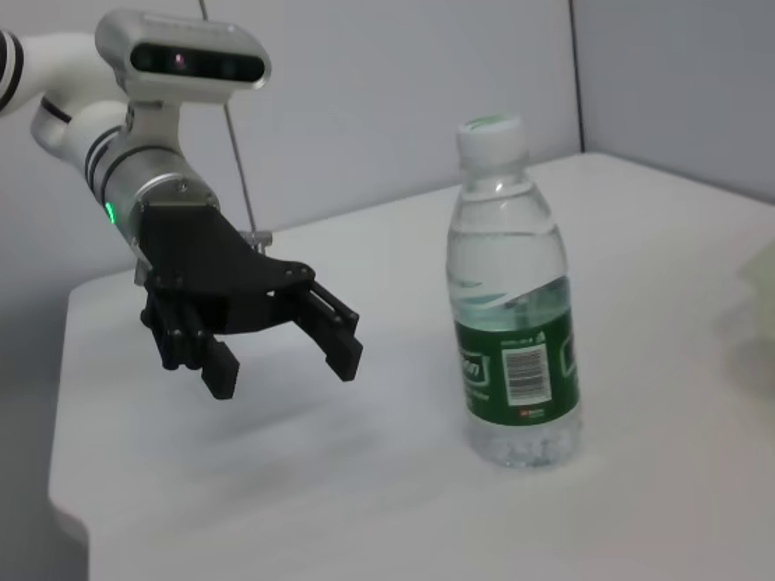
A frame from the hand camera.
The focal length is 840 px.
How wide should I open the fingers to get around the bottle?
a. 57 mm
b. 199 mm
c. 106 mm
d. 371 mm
a
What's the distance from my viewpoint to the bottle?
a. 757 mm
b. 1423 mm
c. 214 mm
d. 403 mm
d
